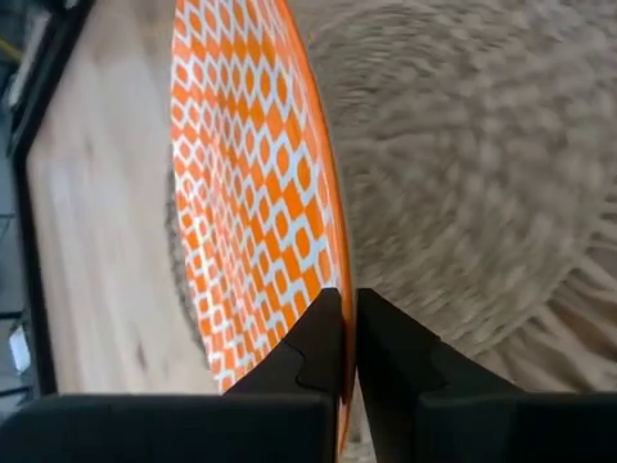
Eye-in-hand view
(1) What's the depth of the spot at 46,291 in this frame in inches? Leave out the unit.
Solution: 22.8
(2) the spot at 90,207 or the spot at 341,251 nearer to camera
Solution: spot at 341,251
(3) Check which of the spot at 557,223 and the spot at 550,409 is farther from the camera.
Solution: spot at 557,223
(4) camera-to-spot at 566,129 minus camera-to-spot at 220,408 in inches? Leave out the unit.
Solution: 5.2
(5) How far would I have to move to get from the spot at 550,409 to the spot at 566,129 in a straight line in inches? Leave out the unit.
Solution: 6.5
